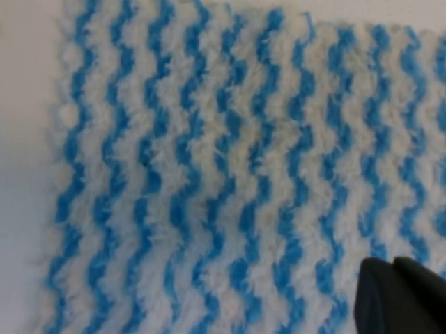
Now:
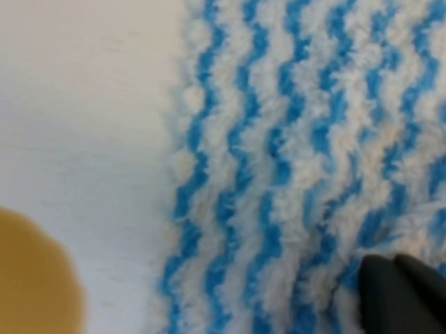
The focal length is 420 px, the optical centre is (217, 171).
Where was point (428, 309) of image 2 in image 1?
on the gripper
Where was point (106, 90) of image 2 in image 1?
out of view
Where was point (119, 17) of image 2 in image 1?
out of view
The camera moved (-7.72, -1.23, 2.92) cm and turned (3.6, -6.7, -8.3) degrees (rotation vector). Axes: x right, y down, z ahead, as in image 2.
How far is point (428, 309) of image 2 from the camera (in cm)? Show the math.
Same point in image 1: it moves with the camera, so can't triangulate
Depth by eye ≈ 8.7 cm
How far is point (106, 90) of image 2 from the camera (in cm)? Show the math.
Same point in image 1: out of view, so can't triangulate
Depth by eye ≈ 14.0 cm
